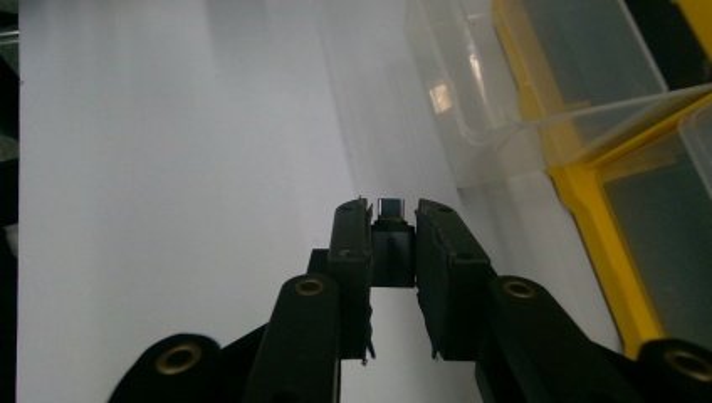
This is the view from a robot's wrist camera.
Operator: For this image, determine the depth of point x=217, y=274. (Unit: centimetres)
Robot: Maybe 21.5 cm.
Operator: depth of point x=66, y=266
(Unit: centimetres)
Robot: Estimated at 21.5 cm.
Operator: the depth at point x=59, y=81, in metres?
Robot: Maybe 0.246 m.
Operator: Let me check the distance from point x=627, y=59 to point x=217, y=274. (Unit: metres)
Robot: That's roughly 0.231 m.
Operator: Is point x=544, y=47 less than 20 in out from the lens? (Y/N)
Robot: Y.
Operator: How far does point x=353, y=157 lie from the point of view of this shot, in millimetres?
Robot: Around 237 mm.
